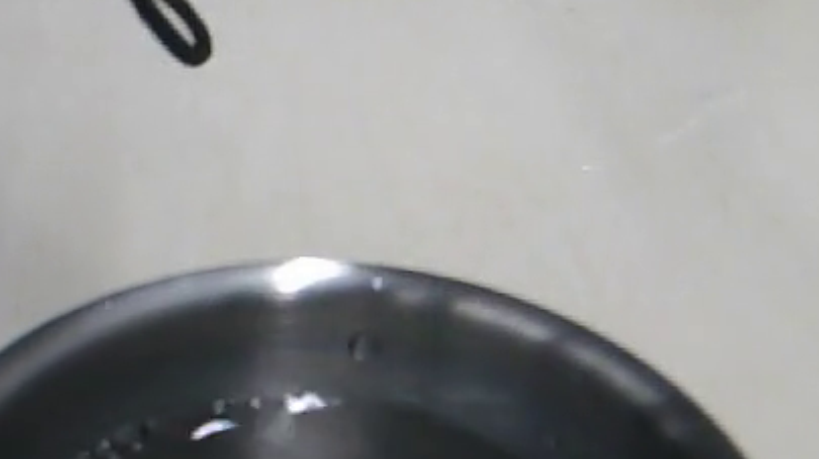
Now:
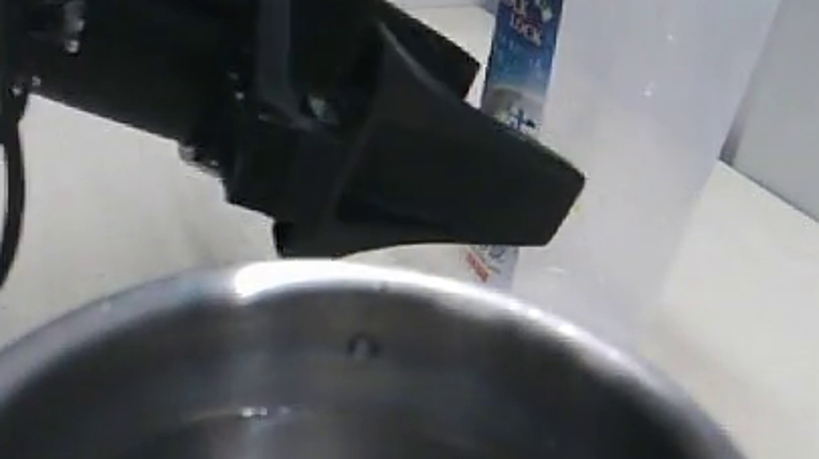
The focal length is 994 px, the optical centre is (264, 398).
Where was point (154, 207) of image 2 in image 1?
[549, 111]
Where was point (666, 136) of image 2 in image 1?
out of view
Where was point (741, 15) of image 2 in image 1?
out of view
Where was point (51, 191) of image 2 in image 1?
[431, 88]
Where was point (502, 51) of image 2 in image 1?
out of view
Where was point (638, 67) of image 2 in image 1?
out of view
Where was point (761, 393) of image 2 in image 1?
out of view
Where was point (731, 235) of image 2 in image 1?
out of view
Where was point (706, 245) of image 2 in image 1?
out of view
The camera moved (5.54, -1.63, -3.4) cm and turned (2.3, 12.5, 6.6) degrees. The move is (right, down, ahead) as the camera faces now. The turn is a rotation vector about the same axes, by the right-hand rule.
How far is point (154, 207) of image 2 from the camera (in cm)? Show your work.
In image 1: (549, 111)
Lens distortion: small
Without the rotation = (549, 111) rotated by (-2.3, -12.5, -6.6) degrees = (293, 145)
Shift in x = 293 - 154 = 139 px
Pixels from centre = 293 - 264 = 29 px
Depth = (focal length × move right - pixels from centre × move ahead) / shift = (994 × 5.54 - 29 × (-3.4)) / 139 = (5506.76 - (-98.6)) / 139 = 5605.36 / 139 = 40.3 cm
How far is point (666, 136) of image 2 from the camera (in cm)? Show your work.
In image 1: out of view, so can't triangulate
Estimated depth ≈ 30.0 cm
